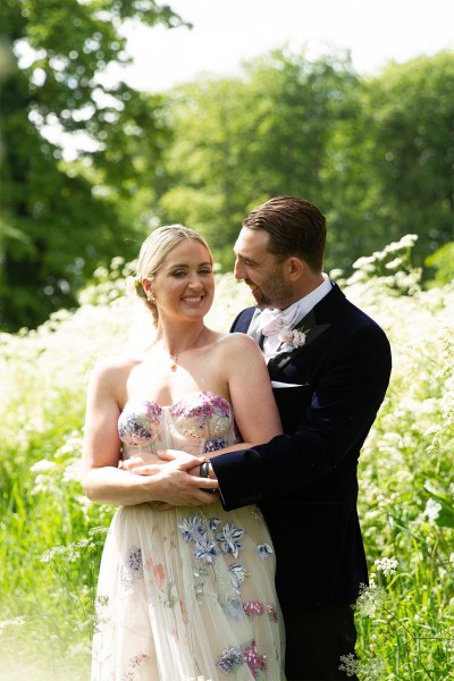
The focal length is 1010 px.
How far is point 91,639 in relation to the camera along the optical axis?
424 centimetres

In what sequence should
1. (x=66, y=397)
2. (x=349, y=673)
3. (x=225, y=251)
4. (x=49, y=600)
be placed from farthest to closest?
(x=225, y=251), (x=66, y=397), (x=49, y=600), (x=349, y=673)

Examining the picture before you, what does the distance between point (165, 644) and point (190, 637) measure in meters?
0.09

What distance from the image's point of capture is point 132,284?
12.4 ft

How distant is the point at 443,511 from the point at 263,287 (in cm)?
108

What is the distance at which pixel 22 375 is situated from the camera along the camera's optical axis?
1000cm

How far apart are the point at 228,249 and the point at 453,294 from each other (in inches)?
1173

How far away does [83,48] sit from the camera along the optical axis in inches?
932

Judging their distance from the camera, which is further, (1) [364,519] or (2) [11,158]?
(2) [11,158]

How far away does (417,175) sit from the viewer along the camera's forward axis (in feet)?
125

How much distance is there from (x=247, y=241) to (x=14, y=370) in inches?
264

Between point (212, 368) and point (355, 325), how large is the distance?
0.53 m

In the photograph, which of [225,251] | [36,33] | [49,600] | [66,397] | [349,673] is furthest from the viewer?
[225,251]

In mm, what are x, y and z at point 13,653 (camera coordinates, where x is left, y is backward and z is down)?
(1015, -4801, 1483)

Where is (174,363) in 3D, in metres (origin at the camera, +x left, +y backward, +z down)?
(0.19, -3.69, 0.08)

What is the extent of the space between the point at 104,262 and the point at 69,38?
208 inches

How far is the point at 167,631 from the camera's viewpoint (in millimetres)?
3475

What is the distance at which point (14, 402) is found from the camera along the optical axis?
9320 mm

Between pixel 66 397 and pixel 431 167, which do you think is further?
pixel 431 167

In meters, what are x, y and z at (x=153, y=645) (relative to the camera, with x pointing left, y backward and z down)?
(0.25, -3.52, 1.06)

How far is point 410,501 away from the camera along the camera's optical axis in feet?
17.2

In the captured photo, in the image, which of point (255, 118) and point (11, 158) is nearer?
point (11, 158)

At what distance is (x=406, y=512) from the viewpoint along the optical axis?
16.7 ft
